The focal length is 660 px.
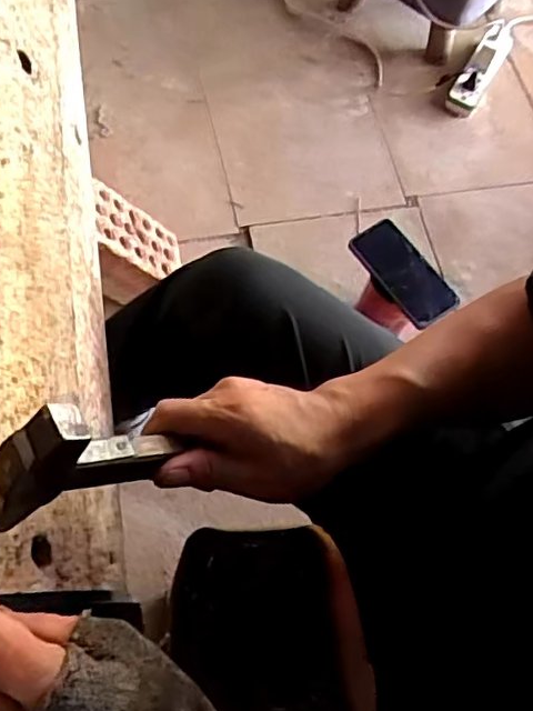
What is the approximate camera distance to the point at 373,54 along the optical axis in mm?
1275

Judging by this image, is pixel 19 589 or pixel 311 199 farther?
pixel 311 199

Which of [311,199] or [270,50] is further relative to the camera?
[270,50]

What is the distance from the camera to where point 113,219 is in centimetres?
88.2

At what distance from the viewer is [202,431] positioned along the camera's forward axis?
381 millimetres

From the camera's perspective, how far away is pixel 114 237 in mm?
875

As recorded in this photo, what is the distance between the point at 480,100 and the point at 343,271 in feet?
1.439

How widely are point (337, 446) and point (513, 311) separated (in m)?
0.162

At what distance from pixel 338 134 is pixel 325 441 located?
3.003ft

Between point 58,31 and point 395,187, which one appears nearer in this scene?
point 58,31

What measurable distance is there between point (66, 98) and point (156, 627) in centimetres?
63.0

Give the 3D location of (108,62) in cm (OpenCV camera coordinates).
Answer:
(-29.3, -54.2, 121.4)

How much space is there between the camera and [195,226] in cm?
108.8

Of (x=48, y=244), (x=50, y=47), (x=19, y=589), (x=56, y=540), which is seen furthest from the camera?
(x=50, y=47)

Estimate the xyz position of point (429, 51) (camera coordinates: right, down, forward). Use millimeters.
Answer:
(309, -577, 1266)

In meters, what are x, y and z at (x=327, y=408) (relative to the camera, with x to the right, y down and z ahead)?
(0.038, 0.033, 0.418)

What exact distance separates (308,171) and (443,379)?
31.21 inches

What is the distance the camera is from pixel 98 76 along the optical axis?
119.4cm

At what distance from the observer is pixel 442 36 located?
1.252 metres

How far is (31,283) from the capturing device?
1.424ft

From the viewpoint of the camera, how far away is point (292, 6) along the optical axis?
1.329 meters

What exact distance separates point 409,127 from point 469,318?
2.756 feet

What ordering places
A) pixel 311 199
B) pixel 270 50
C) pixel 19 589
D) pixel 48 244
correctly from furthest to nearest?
pixel 270 50 > pixel 311 199 > pixel 48 244 > pixel 19 589
